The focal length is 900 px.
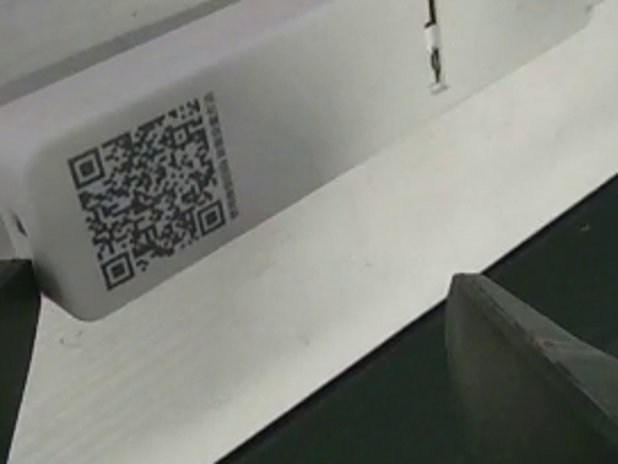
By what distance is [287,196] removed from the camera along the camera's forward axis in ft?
0.56

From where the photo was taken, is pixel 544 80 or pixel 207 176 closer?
pixel 207 176

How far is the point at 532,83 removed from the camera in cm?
24.5

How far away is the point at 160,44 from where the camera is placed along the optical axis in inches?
6.28

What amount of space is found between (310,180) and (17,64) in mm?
59

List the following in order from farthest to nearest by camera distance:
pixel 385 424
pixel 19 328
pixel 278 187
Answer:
pixel 385 424 → pixel 278 187 → pixel 19 328

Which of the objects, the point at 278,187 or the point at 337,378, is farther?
the point at 337,378

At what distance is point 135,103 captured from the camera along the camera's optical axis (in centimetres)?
14.4

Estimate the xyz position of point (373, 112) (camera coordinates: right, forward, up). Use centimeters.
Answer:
(1.3, 17.7, 2.4)

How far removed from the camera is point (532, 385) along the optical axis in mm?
106

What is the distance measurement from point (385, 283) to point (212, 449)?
63 mm

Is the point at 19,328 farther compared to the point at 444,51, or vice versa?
the point at 444,51

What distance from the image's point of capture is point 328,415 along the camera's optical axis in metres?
0.25

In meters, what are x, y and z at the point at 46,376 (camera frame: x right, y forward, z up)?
(-0.057, 0.192, -0.031)

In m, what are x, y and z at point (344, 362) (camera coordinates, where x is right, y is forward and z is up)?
(0.009, 0.246, -0.035)

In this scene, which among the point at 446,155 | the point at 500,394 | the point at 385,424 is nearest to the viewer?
the point at 500,394

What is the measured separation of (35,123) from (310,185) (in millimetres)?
55

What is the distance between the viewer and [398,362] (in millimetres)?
260

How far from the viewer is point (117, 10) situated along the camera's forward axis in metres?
0.17

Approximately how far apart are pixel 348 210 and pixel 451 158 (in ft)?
0.11

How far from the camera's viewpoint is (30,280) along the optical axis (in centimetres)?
15.0

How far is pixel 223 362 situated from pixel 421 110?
80mm

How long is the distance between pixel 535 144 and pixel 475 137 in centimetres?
2.6
